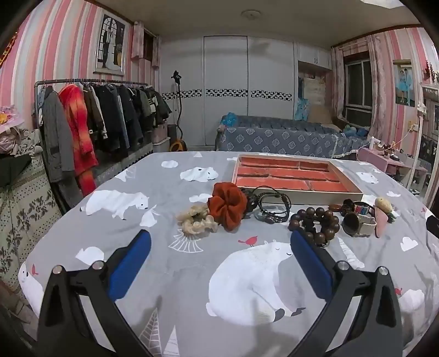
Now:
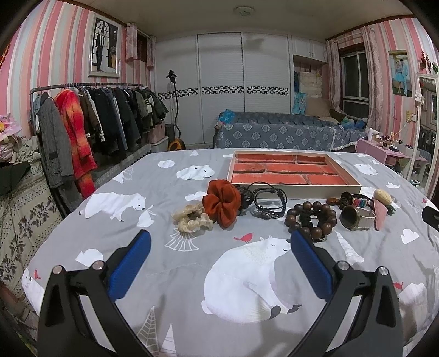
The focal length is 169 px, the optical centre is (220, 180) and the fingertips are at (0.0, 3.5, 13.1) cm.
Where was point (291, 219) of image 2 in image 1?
[295, 223]
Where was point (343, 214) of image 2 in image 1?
[345, 220]
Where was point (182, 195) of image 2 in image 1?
[186, 196]
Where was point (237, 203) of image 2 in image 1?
[243, 206]
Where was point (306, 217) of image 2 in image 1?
[310, 222]
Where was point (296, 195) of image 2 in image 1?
[300, 201]
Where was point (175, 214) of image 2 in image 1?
[179, 215]
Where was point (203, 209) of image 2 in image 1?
[207, 211]
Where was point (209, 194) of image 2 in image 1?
[214, 196]
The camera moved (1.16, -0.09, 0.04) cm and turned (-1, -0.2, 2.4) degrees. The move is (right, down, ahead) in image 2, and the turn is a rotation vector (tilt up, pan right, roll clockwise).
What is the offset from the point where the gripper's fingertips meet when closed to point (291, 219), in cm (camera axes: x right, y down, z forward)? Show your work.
Same point in image 1: (295, 223)
Lens distortion: small
Without the rotation = (295, 223) rotated by (1, 0.2, -2.4) degrees = (297, 217)
Shift in x = 297 − 291 = 6 px, too small to triangulate
Depth by eye ≈ 26.2 cm
Right of the camera ≈ 12.1 cm
Down from the camera ≈ 6.5 cm
From the fingertips = (right, down, depth) − fingertips = (12.1, 6.5, 26.2) − (0.0, 3.5, 13.1) = (12.1, 3.0, 13.1) cm
Is that point where the fingertips would close? no
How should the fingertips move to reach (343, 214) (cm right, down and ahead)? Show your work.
Same point in image 1: (345, 220)
Lens distortion: too large to triangulate
Depth by eye ≈ 25.2 cm
Right of the camera ≈ 23.2 cm
Down from the camera ≈ 6.4 cm
From the fingertips = (right, down, depth) − fingertips = (23.2, 6.4, 25.2) − (0.0, 3.5, 13.1) = (23.2, 2.9, 12.1) cm
Is that point where the fingertips would close? no
